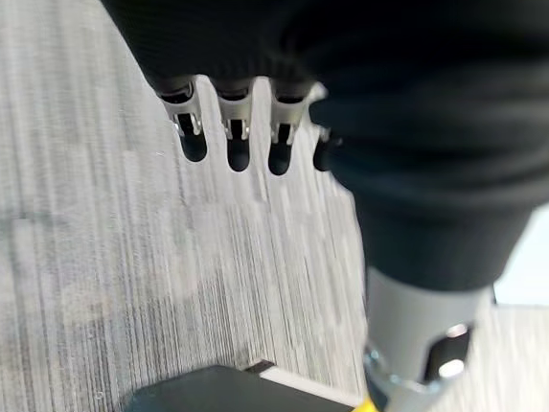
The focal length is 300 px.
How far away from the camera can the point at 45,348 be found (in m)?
0.488

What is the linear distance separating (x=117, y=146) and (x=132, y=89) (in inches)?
5.16

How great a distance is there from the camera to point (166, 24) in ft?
0.213

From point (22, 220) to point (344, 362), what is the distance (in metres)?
0.961

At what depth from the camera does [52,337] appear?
49.7 centimetres

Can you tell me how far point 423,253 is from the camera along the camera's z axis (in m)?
0.075

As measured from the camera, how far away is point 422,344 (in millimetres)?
97

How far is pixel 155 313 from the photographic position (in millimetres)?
609

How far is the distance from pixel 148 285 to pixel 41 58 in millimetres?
454

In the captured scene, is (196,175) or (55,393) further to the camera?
(196,175)

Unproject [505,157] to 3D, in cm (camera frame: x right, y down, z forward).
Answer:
(3.2, -0.7, 4.1)

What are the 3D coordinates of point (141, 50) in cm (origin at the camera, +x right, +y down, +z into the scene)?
(-3.3, -3.8, 7.6)

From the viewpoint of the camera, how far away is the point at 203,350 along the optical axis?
0.665 m

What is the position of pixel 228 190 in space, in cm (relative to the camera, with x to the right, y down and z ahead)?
(-11.8, -4.0, 77.4)

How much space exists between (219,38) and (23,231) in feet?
1.920

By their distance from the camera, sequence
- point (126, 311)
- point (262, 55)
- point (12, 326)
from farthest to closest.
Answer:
point (126, 311) → point (12, 326) → point (262, 55)

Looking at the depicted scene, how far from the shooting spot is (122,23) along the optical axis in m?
0.066

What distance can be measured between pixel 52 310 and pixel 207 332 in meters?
0.301

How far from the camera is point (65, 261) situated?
1.722 ft

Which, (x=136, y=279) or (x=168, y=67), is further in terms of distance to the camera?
(x=136, y=279)

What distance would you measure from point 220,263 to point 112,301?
0.239 m

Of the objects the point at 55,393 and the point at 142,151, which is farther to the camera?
the point at 142,151

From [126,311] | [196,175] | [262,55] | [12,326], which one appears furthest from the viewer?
[196,175]
